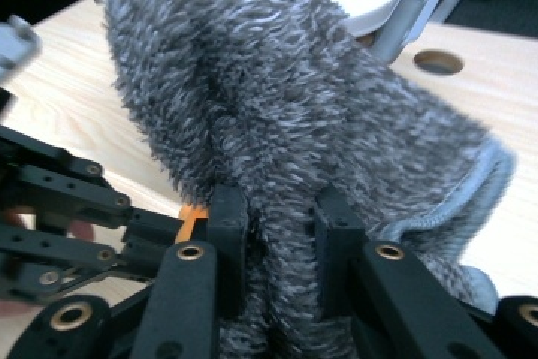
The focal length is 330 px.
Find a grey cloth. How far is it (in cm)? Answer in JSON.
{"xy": [286, 96], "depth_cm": 8.6}
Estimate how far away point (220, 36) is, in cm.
8.4
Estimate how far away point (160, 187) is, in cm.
27.9
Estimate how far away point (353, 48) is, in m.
0.093
